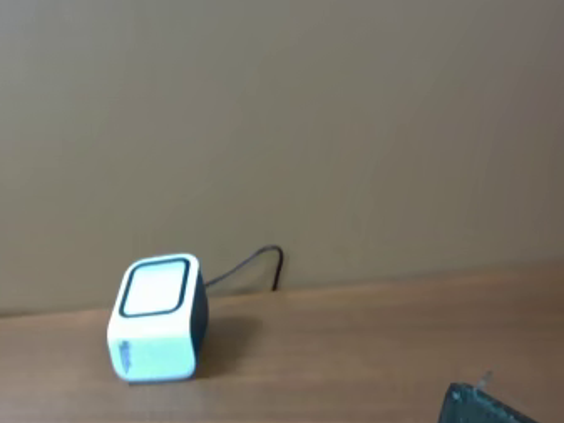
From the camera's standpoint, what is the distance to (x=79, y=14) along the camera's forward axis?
1.922 feet

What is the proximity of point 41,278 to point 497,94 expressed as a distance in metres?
0.603

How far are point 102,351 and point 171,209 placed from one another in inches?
7.43

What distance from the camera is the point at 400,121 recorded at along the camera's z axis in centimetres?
59.5

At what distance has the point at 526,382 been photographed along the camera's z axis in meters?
0.455

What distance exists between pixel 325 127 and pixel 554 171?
0.746ft

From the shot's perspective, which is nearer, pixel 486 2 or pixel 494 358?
pixel 494 358

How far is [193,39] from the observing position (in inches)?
23.01

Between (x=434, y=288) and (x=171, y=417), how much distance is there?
12.15 inches

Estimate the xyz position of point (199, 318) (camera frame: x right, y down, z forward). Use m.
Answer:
(-0.086, 0.112, 0.563)

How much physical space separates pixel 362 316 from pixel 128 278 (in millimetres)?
252

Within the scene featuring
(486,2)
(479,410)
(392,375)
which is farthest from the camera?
(486,2)

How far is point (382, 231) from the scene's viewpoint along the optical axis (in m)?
0.641

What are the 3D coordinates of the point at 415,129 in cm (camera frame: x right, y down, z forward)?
(13.4, -8.5, 59.7)

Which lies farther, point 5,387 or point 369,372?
point 5,387

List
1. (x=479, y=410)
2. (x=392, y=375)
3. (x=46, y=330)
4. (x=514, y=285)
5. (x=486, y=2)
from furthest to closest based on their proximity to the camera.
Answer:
(x=46, y=330), (x=514, y=285), (x=486, y=2), (x=392, y=375), (x=479, y=410)

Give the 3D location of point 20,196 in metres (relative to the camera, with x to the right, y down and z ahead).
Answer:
(-0.349, -0.020, 0.679)

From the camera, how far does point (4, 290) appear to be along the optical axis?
73.7cm

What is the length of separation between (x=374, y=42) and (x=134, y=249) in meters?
0.376

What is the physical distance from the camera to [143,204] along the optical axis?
2.175 feet

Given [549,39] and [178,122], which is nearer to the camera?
[549,39]

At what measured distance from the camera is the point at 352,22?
56.4 cm

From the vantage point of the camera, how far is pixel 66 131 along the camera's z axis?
2.100 ft
